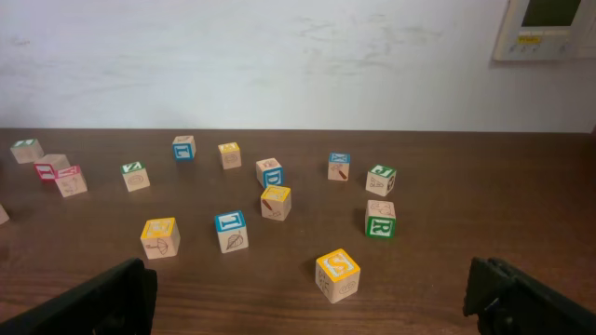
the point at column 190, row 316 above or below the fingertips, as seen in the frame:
Below
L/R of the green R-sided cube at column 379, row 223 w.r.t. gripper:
Right
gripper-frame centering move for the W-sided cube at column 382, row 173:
Right: 0.116 m, then down: 0.108 m
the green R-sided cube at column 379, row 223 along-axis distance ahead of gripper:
0.209 m
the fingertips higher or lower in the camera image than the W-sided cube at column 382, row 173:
Lower
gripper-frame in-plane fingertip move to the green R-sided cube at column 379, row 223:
Right: 0.092 m, then down: 0.127 m
